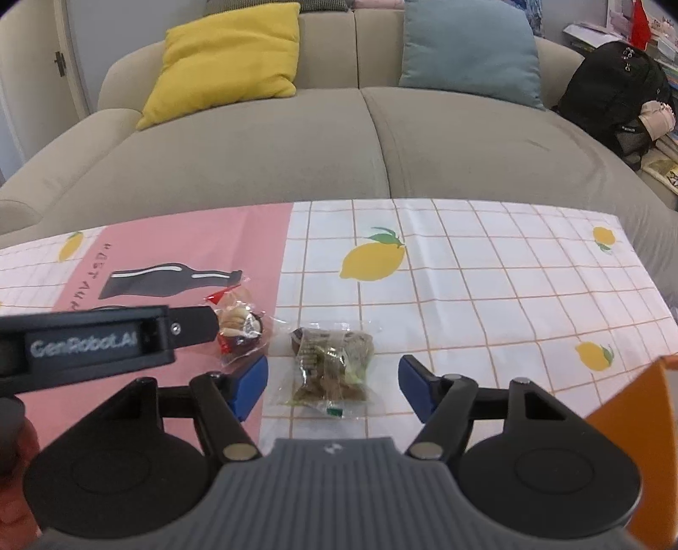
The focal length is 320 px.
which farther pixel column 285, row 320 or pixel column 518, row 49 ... pixel column 518, row 49
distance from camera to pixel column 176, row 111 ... 26.0 inches
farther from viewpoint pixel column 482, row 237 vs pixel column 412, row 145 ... pixel column 412, row 145
